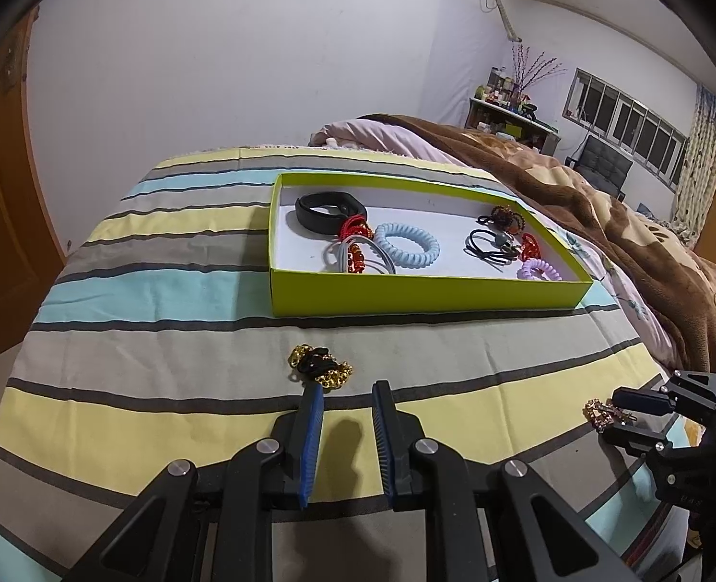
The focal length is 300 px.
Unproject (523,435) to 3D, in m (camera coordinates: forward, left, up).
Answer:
(0.133, -0.095, -0.079)

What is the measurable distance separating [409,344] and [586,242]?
1.854 feet

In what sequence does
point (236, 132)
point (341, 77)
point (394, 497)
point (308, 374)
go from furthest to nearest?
1. point (341, 77)
2. point (236, 132)
3. point (308, 374)
4. point (394, 497)

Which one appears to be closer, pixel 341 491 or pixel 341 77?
pixel 341 491

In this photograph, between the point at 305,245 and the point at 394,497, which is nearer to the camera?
the point at 394,497

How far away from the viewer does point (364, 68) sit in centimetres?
124.2

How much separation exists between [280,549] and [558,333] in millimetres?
243

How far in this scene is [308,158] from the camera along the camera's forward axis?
0.390 metres

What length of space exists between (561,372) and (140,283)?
31.1 cm

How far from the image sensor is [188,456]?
0.100 m

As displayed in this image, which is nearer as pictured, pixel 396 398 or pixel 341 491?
pixel 341 491

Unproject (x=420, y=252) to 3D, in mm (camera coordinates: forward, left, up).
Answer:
(243, -52, 33)

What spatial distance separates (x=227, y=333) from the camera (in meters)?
0.155

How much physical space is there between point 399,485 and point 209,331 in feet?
0.440

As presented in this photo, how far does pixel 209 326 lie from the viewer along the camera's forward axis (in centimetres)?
15.5

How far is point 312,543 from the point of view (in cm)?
8.4

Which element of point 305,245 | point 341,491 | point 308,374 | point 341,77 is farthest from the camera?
point 341,77

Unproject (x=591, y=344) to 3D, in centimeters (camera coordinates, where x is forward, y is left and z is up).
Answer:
(20.1, -21.1, -4.3)

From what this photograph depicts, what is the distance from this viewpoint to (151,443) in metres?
0.098

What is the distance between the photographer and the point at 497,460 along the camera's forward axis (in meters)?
0.121

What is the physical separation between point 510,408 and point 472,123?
2633 mm

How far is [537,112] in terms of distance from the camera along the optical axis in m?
1.880

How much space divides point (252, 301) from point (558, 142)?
2808 millimetres
